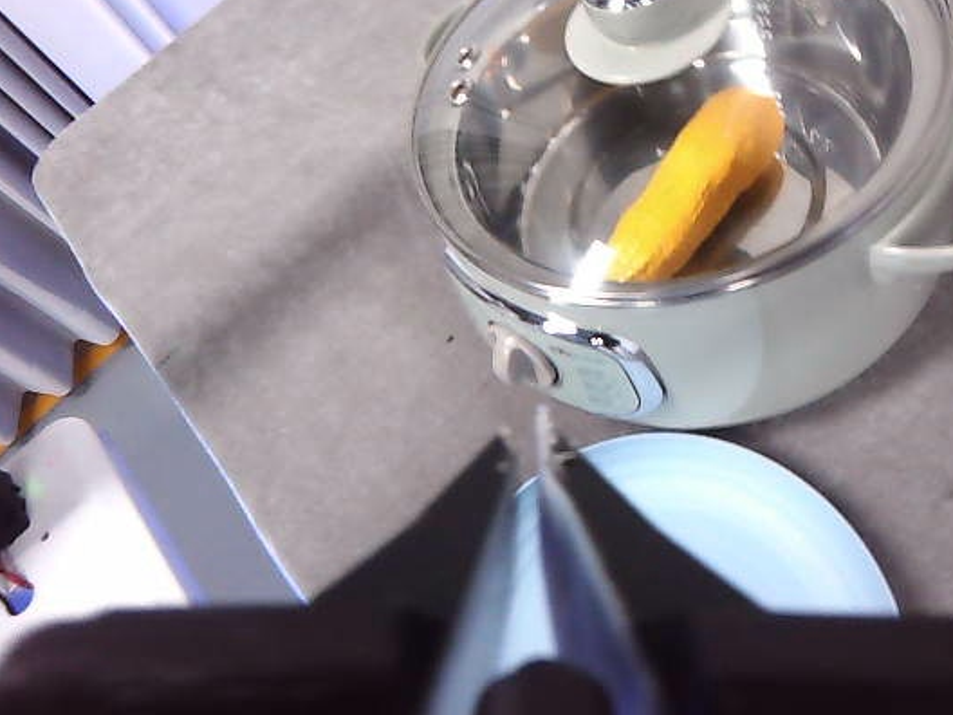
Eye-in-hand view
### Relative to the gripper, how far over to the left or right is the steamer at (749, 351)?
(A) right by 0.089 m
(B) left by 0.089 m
A

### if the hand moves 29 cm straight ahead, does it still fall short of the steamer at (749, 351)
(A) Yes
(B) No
B

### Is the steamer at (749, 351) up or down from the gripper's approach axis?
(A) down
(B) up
A

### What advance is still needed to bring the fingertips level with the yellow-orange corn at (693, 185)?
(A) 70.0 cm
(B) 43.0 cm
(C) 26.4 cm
C

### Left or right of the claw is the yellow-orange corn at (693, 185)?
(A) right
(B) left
A

